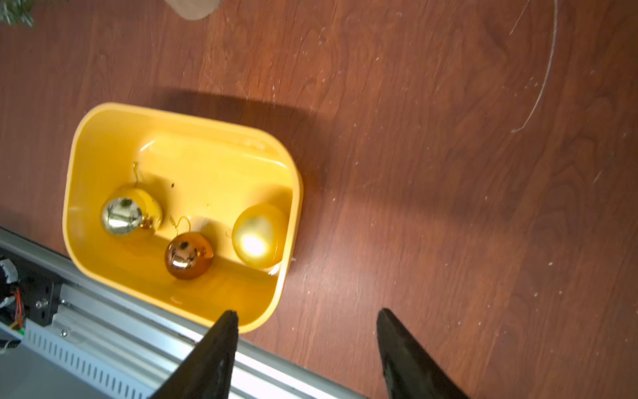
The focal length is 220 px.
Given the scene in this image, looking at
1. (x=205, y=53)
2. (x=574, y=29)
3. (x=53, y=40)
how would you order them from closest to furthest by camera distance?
1. (x=574, y=29)
2. (x=205, y=53)
3. (x=53, y=40)

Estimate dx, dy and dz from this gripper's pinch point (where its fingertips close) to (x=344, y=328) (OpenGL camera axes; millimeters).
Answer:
(36, -79, -141)

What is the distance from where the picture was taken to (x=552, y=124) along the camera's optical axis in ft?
0.622

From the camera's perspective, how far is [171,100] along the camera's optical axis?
27.3cm

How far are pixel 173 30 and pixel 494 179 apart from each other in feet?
1.241

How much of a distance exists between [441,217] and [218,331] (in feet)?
0.679

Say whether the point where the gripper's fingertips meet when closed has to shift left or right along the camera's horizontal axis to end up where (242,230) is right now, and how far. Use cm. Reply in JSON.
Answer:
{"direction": "left", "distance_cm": 6.1}

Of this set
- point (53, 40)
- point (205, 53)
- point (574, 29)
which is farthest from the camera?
point (53, 40)

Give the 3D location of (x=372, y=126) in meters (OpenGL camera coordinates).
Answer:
(0.063, 0.064, -0.222)

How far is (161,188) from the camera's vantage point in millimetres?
276

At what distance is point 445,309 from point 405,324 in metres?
0.039

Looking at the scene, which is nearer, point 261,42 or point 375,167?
point 375,167

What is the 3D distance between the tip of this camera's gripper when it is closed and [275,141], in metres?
0.126

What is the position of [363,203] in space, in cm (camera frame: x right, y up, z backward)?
(5.5, -0.7, -22.7)

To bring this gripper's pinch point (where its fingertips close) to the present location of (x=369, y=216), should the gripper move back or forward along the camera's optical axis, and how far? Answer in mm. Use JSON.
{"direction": "forward", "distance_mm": 131}

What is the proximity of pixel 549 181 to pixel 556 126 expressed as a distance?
43 mm

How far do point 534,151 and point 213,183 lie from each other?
31.3 cm

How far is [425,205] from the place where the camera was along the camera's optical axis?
0.703 feet

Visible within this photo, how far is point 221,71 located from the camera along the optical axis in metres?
0.257

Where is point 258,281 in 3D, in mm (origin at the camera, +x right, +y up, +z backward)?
(-55, -88, -246)

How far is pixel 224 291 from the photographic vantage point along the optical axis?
23.3cm

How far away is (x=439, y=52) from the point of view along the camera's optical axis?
20.6cm

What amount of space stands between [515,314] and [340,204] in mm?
181

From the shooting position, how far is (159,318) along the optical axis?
28.5cm

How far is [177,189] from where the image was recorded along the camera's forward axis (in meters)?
0.271

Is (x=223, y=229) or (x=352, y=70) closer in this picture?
(x=352, y=70)

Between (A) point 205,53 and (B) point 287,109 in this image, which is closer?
(B) point 287,109
